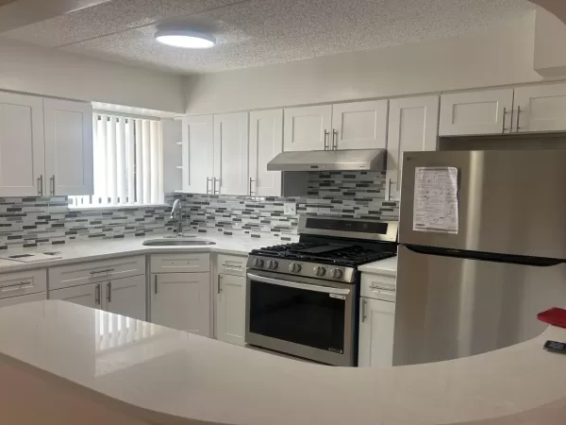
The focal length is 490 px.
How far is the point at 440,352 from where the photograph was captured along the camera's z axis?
107 inches

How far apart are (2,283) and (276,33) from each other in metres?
2.31

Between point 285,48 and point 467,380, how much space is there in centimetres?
273

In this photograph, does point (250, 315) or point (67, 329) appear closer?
point (67, 329)

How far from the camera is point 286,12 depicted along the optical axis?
264cm

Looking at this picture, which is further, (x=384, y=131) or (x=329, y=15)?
(x=384, y=131)

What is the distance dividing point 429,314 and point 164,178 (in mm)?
2891

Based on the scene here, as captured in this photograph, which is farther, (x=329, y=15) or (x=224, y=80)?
(x=224, y=80)

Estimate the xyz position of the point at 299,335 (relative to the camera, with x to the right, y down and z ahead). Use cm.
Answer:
(11, 85, 337)

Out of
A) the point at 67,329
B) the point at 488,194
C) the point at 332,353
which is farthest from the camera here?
the point at 332,353

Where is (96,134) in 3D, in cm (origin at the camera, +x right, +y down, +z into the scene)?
(-161, -67, 422)

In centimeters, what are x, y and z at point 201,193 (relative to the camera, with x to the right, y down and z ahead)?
(-75, -18, 447)

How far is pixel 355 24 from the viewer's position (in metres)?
2.83

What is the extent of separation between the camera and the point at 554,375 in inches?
50.0

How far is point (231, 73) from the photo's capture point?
13.7ft

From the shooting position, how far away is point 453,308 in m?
2.65

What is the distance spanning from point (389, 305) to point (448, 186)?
858 mm

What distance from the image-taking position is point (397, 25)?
2.84 meters

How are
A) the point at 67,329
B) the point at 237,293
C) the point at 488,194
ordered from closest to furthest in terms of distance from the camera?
1. the point at 67,329
2. the point at 488,194
3. the point at 237,293

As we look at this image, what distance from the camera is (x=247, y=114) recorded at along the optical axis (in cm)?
410

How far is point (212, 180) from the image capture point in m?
4.38

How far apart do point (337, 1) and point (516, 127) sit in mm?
1296

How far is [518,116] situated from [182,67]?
2.65 meters
